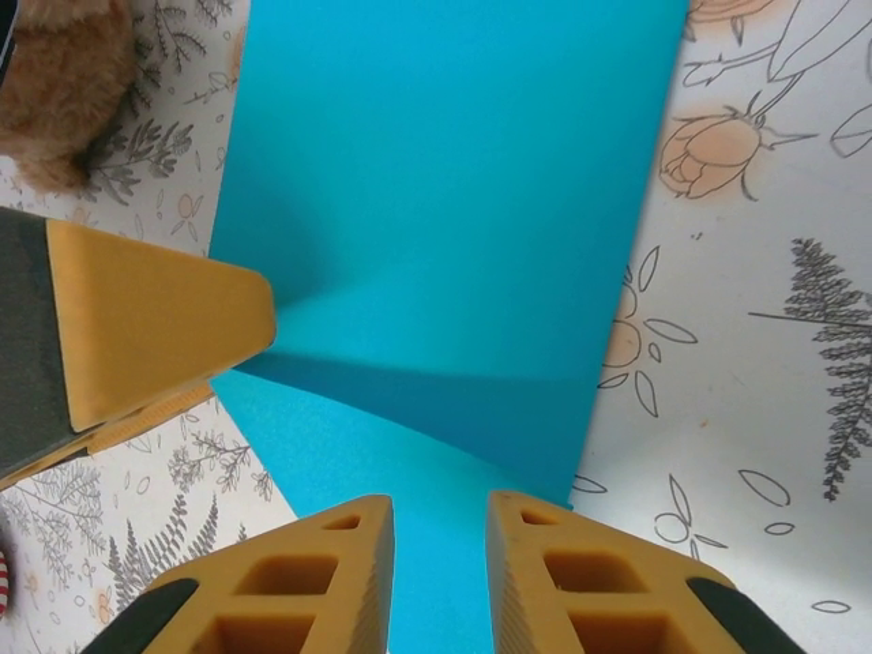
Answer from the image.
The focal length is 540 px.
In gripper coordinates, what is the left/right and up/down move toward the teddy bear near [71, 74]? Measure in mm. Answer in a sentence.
To center the teddy bear near [71, 74] on the tool axis, the gripper moves 138mm to the left and 68mm up.

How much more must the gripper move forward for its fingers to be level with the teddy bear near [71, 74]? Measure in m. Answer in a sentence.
The fingertips would draw even with the teddy bear near [71, 74] after a forward move of 0.152m.

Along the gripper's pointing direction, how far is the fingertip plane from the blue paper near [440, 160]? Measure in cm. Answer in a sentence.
Along the tool axis, the blue paper near [440, 160] sits beyond the tool tip by 7.2cm.

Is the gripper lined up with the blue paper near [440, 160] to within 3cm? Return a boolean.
False

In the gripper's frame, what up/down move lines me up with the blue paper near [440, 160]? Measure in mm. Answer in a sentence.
The gripper's vertical error to the blue paper near [440, 160], expressed in its own frame, is 49mm up.

